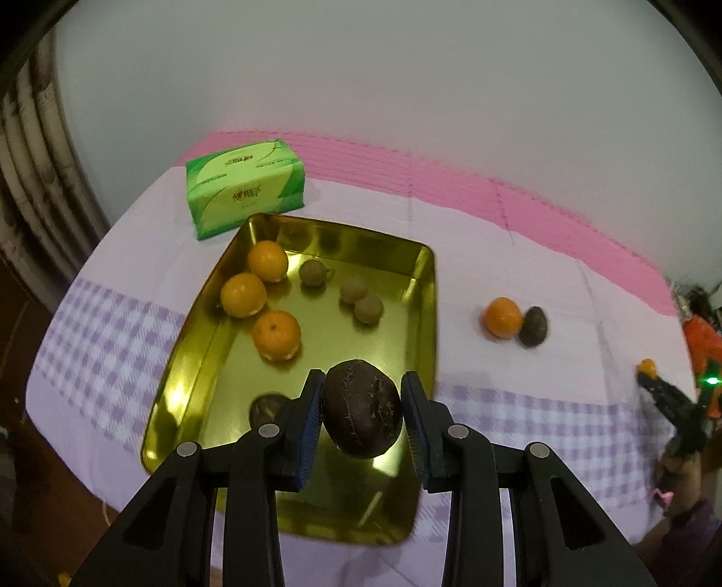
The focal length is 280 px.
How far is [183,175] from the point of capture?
34.2cm

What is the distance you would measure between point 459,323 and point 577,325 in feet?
0.624

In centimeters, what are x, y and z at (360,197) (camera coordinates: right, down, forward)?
(-0.2, -14.1, 34.5)

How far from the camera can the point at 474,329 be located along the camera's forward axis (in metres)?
0.257

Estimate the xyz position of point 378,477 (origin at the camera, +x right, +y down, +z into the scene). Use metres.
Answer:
(0.012, 0.126, 0.177)

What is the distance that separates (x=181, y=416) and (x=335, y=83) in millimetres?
493

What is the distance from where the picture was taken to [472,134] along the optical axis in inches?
14.98

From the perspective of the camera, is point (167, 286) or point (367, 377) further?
point (167, 286)

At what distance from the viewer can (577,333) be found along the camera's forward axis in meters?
0.277

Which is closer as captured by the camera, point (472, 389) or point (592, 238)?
point (472, 389)

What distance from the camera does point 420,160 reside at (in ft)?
1.404

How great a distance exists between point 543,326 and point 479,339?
0.243 feet

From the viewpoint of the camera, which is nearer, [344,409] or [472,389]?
[344,409]

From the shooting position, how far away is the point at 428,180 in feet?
1.291

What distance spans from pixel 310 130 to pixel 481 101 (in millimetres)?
303

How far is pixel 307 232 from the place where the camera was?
9.82 inches

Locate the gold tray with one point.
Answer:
[427, 289]

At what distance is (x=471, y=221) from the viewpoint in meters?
0.353
